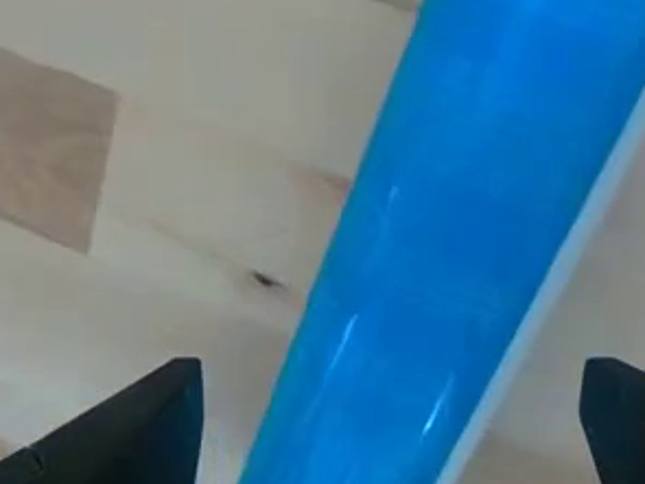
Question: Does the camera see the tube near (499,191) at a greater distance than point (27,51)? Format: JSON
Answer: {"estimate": false}

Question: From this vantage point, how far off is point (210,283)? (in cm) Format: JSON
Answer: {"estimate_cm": 18.9}

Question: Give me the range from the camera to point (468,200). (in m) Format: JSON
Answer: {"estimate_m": 0.127}

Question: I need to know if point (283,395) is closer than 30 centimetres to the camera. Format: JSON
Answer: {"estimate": true}

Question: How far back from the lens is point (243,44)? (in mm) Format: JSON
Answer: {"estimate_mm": 168}

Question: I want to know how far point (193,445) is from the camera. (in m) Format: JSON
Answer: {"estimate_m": 0.099}

